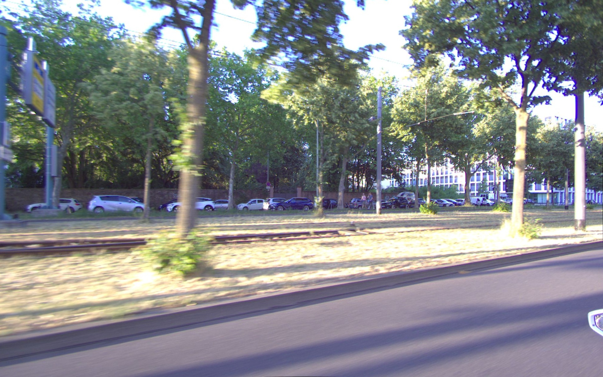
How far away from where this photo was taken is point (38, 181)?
117 ft

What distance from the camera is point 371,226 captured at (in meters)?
12.5

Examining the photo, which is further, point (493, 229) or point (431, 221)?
point (431, 221)

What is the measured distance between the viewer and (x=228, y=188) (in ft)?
97.6

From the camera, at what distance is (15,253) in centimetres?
696

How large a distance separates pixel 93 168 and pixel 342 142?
39218mm

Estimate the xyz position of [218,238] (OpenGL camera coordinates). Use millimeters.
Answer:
(-2641, -1419, -9589)

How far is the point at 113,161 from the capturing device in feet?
148

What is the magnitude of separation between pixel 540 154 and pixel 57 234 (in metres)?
42.4

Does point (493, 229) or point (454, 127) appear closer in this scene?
point (493, 229)

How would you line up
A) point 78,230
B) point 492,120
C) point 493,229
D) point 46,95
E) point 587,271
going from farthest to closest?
point 492,120, point 46,95, point 493,229, point 78,230, point 587,271

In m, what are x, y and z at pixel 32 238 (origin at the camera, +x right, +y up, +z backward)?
(-7.28, -1.24, -8.29)

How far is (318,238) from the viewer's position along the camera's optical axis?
915 cm

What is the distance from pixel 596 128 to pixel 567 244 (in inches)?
1680

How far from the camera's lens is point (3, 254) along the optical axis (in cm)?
679

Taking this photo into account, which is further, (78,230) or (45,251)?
(78,230)

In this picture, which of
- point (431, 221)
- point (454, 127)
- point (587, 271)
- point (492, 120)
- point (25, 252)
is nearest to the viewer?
point (587, 271)

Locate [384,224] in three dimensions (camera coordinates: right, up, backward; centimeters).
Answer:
(345, -138, -1318)

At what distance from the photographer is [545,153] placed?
33.9 m

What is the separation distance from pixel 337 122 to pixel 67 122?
2187cm

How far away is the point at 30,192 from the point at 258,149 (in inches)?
948

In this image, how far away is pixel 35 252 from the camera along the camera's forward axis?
706 cm

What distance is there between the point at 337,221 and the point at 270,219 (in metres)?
3.55
